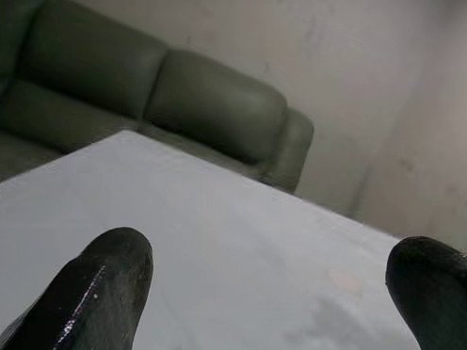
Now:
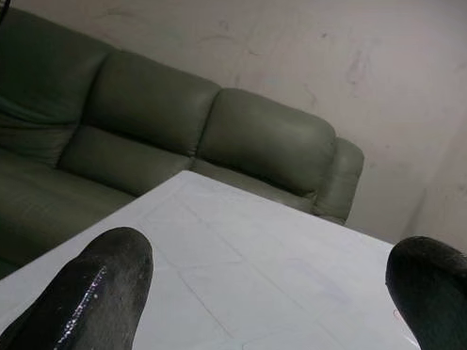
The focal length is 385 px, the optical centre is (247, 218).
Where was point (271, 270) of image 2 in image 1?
[209, 234]
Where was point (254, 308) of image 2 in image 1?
[187, 270]
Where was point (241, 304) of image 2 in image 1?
[173, 266]
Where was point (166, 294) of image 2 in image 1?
hidden
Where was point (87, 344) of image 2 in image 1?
on the gripper
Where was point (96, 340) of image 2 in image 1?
on the gripper
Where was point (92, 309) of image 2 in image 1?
on the gripper
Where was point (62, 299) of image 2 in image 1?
on the gripper
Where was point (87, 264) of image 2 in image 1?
on the gripper
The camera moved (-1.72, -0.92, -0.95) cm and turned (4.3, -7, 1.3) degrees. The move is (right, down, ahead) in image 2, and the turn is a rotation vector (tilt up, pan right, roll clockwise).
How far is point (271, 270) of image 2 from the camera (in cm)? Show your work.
Match in image 1: (209, 234)
Lens distortion: small
Without the rotation = (209, 234) rotated by (-4.3, 7, -1.3) degrees = (257, 263)
Shift in x = 257 - 271 = -14 px
Pixels from centre = 257 - 247 = 10 px
Depth = (focal length * move right - pixels from centre * move ahead) / shift = (385 * (-1.72) - 10 * (-0.95)) / (-14) = (-662.2 - (-9.5)) / (-14) = -652.7 / (-14) = 46.6 cm
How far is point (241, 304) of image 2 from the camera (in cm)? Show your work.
Match in image 1: (173, 266)
Lens distortion: small
Without the rotation = (173, 266) rotated by (-4.3, 7, -1.3) degrees = (222, 296)
Shift in x = 222 - 241 = -19 px
Pixels from centre = 222 - 247 = -25 px
Depth = (focal length * move right - pixels from centre * move ahead) / shift = (385 * (-1.72) - (-25) * (-0.95)) / (-19) = (-662.2 - 23.75) / (-19) = -685.95 / (-19) = 36.1 cm
